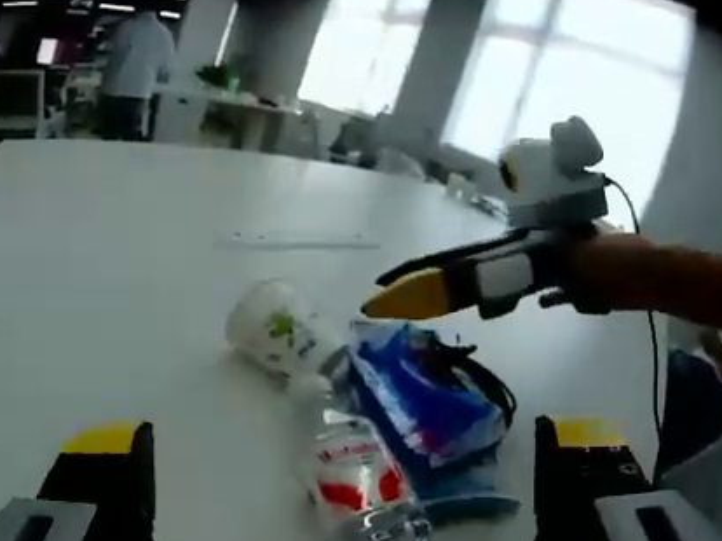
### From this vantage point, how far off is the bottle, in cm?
15.3 centimetres

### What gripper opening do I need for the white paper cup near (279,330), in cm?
8.2 centimetres

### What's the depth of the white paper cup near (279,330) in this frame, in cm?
27.3 centimetres

